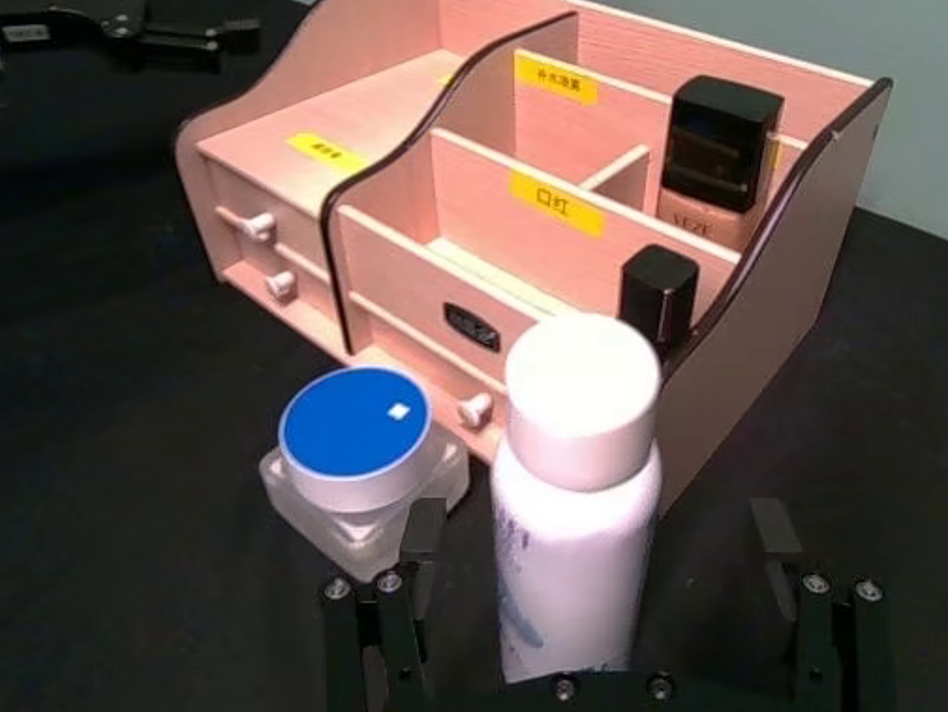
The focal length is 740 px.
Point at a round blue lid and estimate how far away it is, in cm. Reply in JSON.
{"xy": [355, 419], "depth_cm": 26.5}
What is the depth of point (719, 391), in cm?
29.0
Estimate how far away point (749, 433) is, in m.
0.336
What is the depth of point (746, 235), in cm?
29.6
